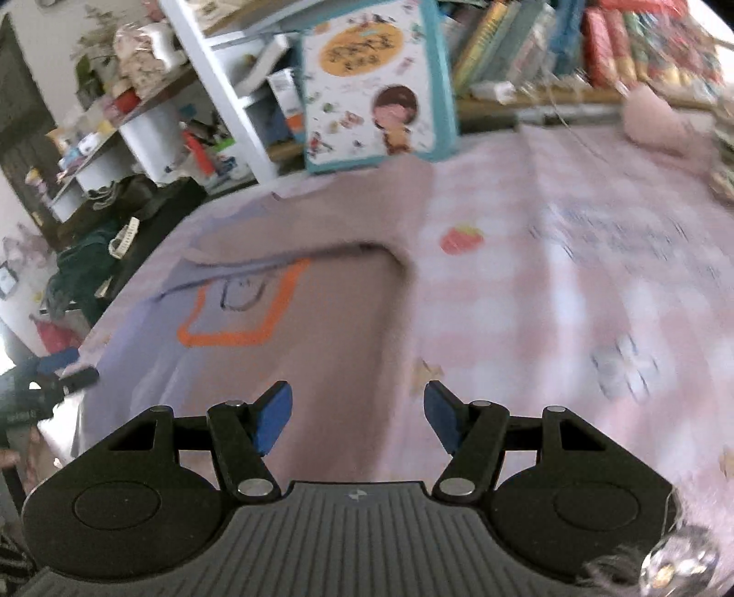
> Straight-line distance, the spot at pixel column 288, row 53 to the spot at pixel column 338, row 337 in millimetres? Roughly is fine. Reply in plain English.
Taking depth into account, the spot at pixel column 288, row 53 and the spot at pixel column 338, row 337 are 537 millimeters apart.
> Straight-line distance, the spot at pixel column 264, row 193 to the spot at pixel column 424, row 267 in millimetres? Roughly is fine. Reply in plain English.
Taking depth into account, the spot at pixel column 264, row 193 and the spot at pixel column 424, row 267 are 397 millimeters apart.
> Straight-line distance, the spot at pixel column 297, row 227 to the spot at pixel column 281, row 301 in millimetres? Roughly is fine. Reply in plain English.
Taking depth into account, the spot at pixel column 297, row 227 and the spot at pixel column 281, row 301 are 100 millimeters apart.
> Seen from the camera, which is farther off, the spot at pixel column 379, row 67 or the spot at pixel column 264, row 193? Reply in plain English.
Measured from the camera, the farther of the spot at pixel column 379, row 67 and the spot at pixel column 264, row 193 is the spot at pixel column 264, row 193.
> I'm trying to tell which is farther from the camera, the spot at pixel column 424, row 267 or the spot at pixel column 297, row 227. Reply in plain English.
Measured from the camera, the farther of the spot at pixel column 424, row 267 and the spot at pixel column 297, row 227 is the spot at pixel column 297, row 227.
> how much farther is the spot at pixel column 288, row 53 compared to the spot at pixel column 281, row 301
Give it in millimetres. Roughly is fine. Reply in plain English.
Along the depth axis, the spot at pixel column 288, row 53 lies beyond the spot at pixel column 281, row 301 by 187 millimeters.
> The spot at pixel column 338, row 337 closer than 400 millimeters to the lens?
yep
